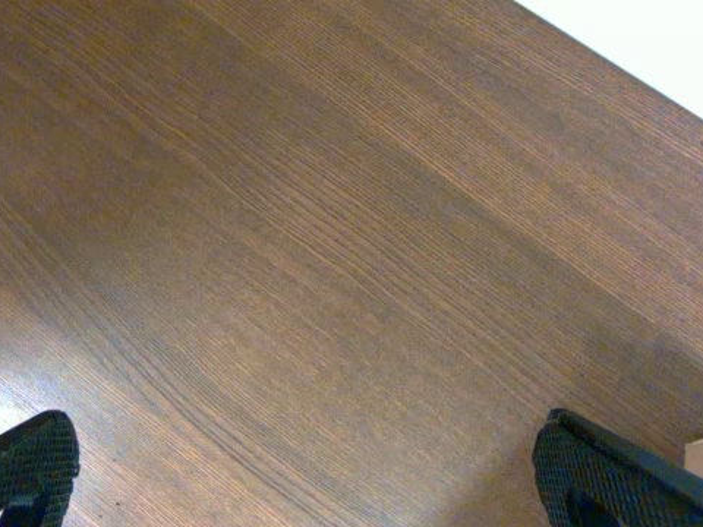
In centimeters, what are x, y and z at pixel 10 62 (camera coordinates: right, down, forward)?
(-28.8, -17.0, 37.8)

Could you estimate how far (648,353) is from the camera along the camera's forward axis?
0.37m

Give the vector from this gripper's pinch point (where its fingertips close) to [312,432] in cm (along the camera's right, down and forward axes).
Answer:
(-2.2, 9.4, 26.4)

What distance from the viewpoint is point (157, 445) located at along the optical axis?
1.166ft

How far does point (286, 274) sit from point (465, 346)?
146 mm

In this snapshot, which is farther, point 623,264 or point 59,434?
point 623,264

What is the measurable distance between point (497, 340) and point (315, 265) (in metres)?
0.15

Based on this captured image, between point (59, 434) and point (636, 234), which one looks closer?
point (59, 434)

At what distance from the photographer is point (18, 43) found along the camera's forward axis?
379mm

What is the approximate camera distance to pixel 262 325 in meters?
0.36

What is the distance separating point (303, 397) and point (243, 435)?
0.06 m

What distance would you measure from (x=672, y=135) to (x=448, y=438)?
0.943 ft

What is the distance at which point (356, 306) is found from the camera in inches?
14.42

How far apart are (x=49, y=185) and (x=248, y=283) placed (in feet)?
0.61

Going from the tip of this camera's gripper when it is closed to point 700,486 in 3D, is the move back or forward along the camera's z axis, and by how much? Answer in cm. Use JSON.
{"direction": "back", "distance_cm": 2.8}

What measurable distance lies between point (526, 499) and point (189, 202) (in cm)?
34.1

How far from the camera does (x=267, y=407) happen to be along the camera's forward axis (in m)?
0.36

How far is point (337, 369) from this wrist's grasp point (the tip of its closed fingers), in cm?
27.2

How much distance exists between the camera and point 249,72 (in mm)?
380

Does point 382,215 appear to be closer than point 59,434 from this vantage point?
No

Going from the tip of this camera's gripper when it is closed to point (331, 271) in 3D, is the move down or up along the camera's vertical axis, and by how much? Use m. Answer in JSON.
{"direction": "up", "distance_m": 0.028}

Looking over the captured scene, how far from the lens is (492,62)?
0.38 m

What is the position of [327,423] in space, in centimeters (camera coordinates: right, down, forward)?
(-1.9, 12.2, 35.9)

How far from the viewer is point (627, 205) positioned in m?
0.38

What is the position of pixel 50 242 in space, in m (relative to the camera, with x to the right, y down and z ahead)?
(-0.244, -0.017, 0.366)
